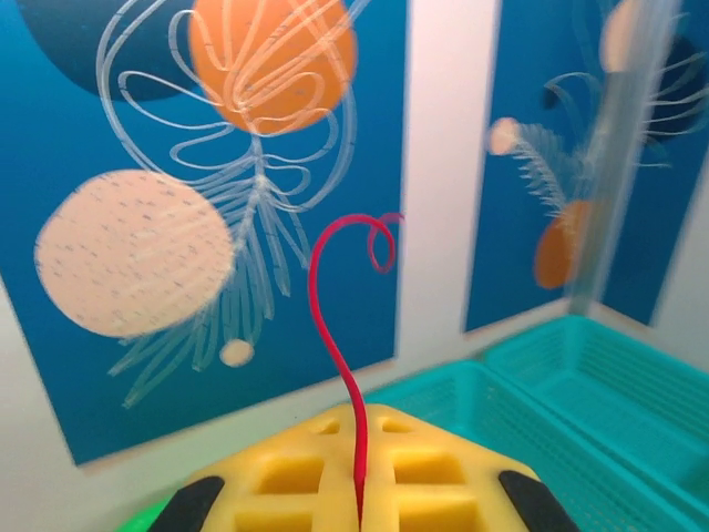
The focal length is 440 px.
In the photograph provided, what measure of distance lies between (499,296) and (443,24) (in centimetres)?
41.3

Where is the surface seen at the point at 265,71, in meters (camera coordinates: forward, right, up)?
(0.412, -0.085, 0.184)

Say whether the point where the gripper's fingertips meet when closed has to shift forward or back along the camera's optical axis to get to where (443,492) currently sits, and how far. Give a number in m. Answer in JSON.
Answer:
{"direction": "back", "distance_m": 0.034}

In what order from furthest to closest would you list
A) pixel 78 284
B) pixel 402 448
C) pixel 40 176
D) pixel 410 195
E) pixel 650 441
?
pixel 650 441 → pixel 410 195 → pixel 78 284 → pixel 40 176 → pixel 402 448

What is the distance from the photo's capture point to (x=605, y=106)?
66.2cm

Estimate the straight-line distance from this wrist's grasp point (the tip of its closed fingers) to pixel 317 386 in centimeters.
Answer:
51.7

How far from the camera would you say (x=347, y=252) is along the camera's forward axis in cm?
53.3

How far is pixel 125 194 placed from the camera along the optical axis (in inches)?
15.55

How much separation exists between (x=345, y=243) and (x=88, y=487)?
401 millimetres

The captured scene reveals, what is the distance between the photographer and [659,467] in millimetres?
615

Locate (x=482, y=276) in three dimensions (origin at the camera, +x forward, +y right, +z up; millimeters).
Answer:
(669, 196, -17)

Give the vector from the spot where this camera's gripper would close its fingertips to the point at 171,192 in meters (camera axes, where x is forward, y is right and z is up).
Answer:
(0.319, -0.176, 0.104)

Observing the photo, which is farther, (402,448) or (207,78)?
(207,78)

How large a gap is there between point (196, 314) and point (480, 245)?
0.403m

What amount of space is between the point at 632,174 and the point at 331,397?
1.917 feet

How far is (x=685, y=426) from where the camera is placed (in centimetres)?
65.8

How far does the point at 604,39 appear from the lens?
1.993ft

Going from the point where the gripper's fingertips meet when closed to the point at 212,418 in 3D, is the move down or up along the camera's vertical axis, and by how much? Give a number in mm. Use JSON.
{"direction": "down", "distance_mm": 152}

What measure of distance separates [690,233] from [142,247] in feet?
2.402

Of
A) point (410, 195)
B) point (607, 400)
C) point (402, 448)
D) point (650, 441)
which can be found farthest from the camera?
point (607, 400)

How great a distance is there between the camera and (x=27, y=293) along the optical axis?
1.267ft

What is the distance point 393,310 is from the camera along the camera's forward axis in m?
0.608

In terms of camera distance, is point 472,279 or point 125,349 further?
point 472,279

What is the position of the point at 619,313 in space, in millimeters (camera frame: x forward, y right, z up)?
(758, 464, -84)

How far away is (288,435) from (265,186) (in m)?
0.401

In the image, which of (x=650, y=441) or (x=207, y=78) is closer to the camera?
(x=207, y=78)

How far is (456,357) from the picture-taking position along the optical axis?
2.337 feet
